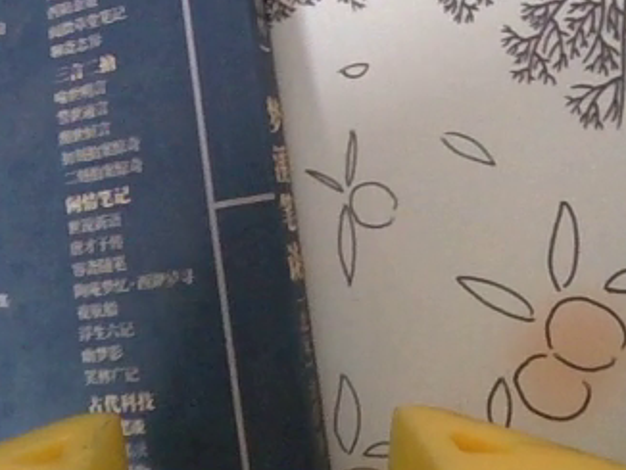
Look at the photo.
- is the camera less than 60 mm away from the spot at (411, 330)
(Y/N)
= N
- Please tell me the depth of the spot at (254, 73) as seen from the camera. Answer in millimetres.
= 104
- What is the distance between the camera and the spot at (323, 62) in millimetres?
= 108
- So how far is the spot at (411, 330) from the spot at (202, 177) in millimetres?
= 36
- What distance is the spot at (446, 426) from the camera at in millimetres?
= 87
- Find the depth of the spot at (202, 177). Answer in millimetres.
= 106
